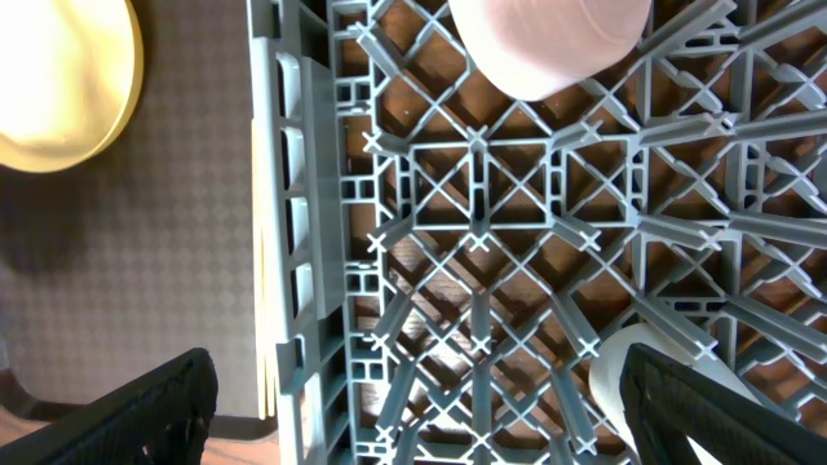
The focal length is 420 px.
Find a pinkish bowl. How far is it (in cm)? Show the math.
Pixel: (549, 38)
Edge pixels: (468, 51), (629, 51)
Span in pixels = 629 - 468 = 161 px
Actual span ≈ 7.6 cm
Depth = focal length · actual span / span in pixels = 420 · 7.6 / 161 = 19.8 cm
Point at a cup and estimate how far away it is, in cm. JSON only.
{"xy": [607, 371], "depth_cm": 26.1}
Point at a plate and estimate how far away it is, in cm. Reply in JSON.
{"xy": [65, 78], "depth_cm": 32.9}
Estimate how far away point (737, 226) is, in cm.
25.1
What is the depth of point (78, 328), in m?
0.368
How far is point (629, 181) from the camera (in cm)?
26.4
